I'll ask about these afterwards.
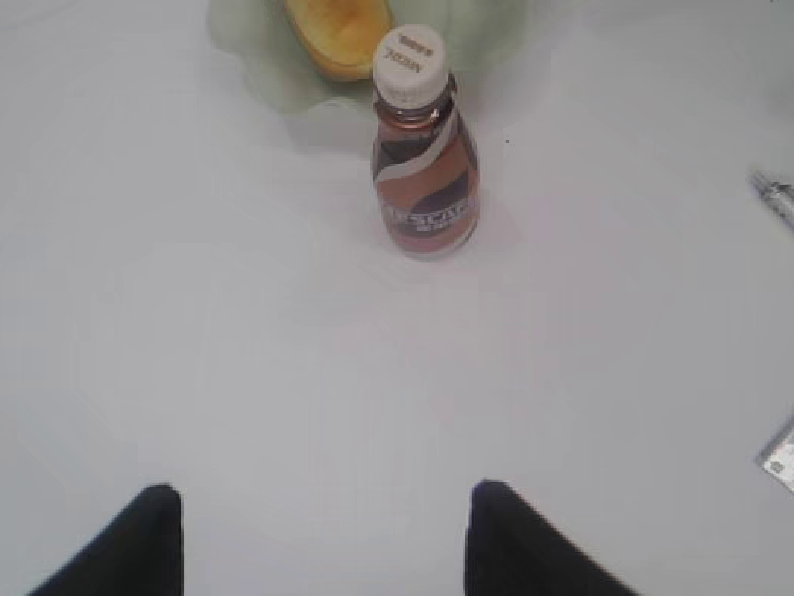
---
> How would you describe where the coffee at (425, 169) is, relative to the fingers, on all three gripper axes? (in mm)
To get to the coffee at (425, 169): 53 mm right, 19 mm up and 273 mm forward.
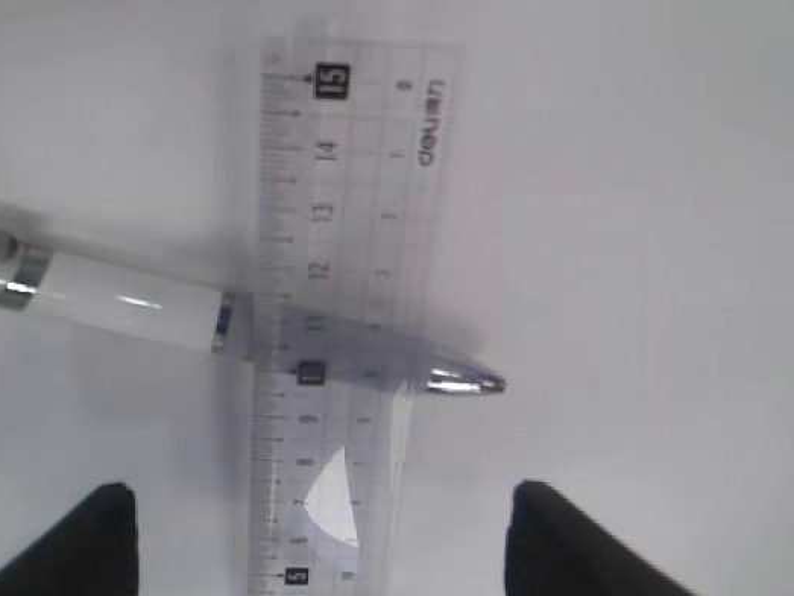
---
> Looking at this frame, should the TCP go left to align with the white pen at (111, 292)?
Yes
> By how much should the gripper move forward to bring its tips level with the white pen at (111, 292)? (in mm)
The white pen at (111, 292) is 20 mm ahead.
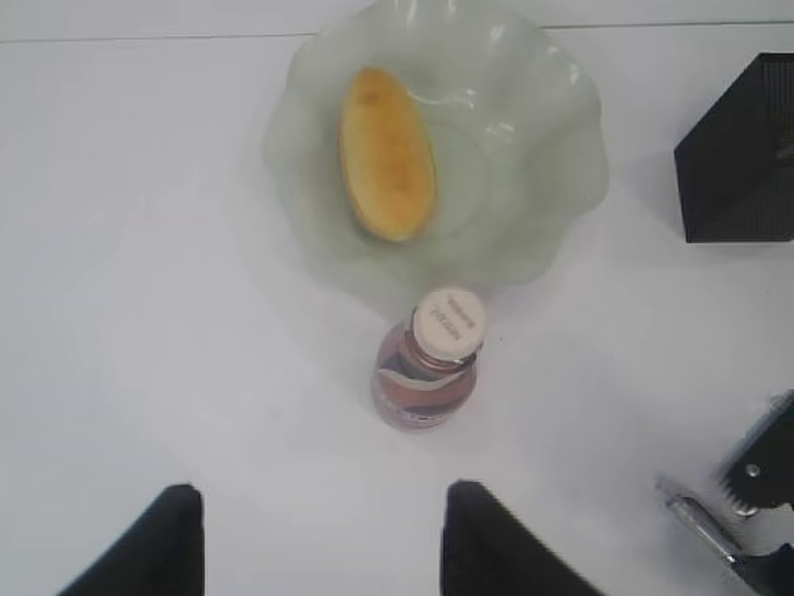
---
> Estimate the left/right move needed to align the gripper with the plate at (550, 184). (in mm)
Estimate: 154 mm right.
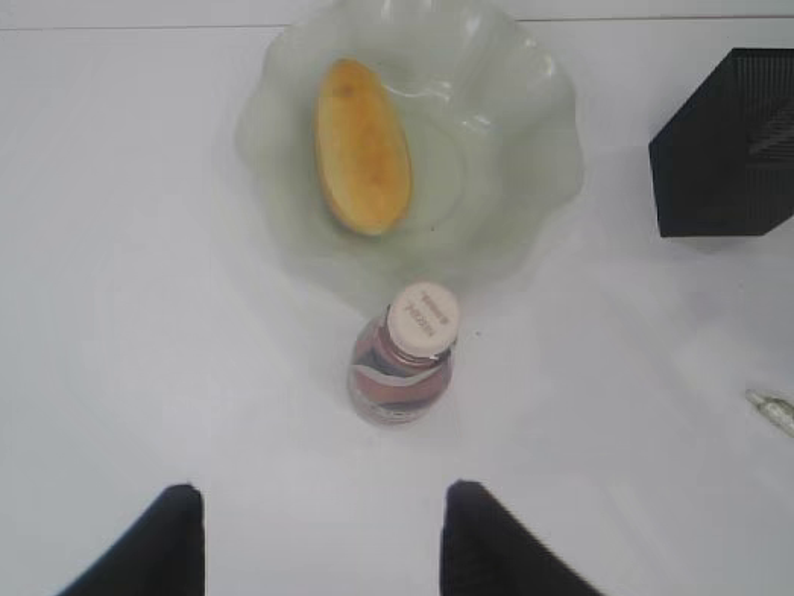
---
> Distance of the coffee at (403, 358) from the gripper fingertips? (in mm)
Estimated at 233 mm.
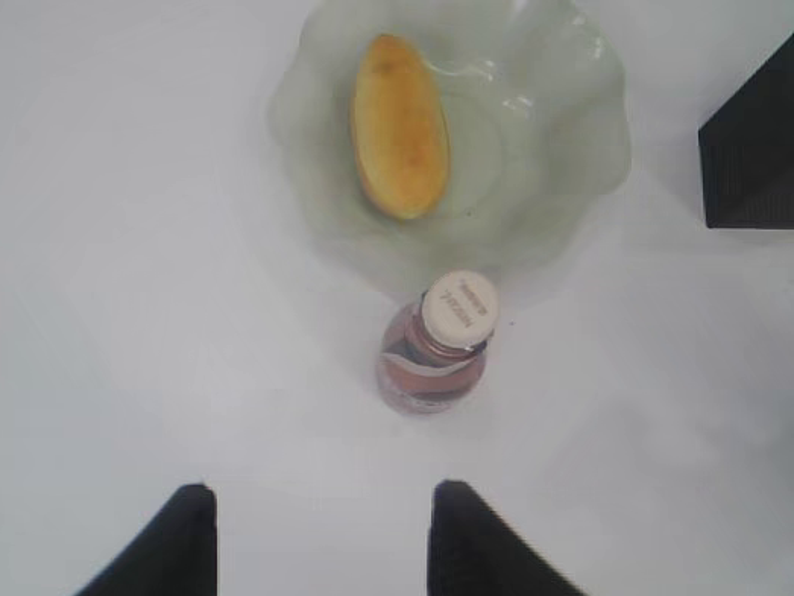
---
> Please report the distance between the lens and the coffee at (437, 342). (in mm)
About 326 mm from the camera.
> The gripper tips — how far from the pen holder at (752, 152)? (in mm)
roughly 438 mm
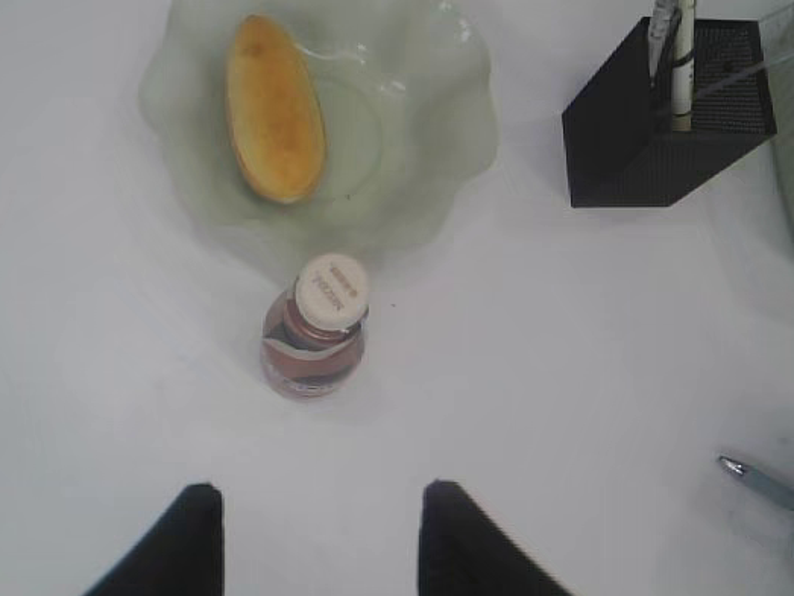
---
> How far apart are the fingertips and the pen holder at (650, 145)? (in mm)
I'd put it at 389 mm.
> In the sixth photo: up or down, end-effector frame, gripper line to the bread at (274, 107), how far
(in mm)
42 mm up relative to the gripper axis.
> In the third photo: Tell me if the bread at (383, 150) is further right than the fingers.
Yes
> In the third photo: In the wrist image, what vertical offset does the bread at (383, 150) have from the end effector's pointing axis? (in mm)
Estimate: 16 mm up.
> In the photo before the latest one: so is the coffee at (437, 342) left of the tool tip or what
No
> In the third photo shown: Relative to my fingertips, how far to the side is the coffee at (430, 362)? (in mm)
Looks like 53 mm right.
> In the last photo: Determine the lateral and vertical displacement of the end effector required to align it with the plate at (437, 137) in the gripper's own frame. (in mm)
Move 79 mm right and 20 mm up to align with the plate at (437, 137).
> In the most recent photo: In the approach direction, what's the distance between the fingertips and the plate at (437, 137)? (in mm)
Around 403 mm forward.
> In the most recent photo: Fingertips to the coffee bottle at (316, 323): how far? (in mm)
I'd put it at 205 mm.
